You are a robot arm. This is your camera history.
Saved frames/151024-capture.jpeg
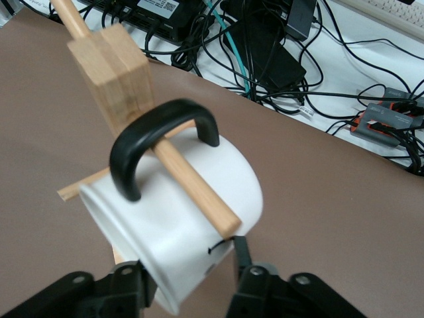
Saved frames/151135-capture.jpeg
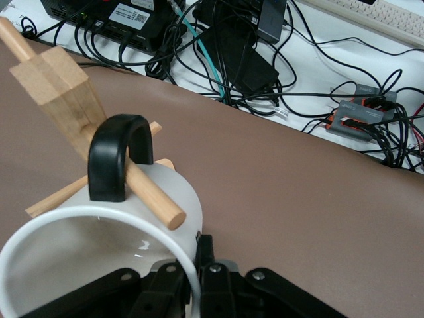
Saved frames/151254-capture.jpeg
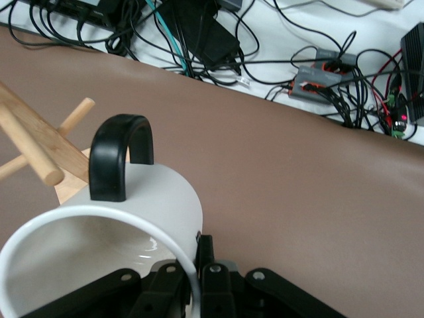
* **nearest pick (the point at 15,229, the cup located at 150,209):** the cup located at 150,209
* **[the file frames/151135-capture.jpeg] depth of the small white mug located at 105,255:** 18.4 cm
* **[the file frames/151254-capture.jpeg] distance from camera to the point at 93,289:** 10.4 cm
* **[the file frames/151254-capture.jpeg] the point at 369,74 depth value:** 57.0 cm
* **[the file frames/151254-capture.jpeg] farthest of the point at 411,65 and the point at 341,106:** the point at 411,65
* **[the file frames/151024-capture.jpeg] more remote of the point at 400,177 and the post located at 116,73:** the point at 400,177
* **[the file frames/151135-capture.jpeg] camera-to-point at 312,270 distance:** 43.0 cm
